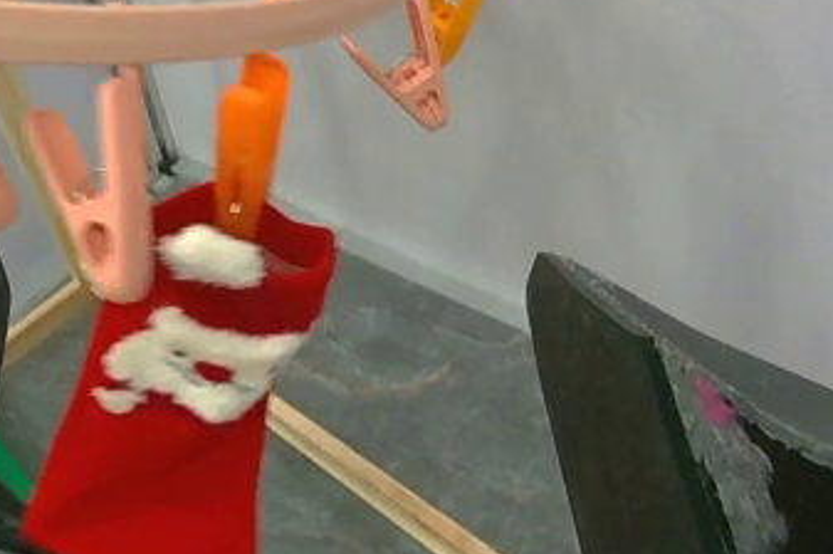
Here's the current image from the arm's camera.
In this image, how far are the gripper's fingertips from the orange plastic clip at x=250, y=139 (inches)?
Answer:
5.1
